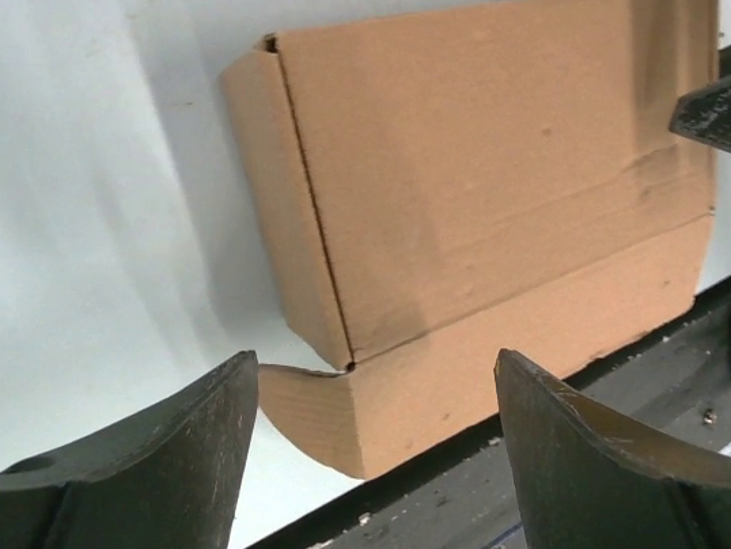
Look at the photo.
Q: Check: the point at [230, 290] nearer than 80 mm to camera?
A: No
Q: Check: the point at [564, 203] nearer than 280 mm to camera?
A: Yes
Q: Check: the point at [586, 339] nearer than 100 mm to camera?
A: No
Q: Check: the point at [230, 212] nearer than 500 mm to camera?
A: Yes
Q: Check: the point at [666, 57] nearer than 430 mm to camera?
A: Yes
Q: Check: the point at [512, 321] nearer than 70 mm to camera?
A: No
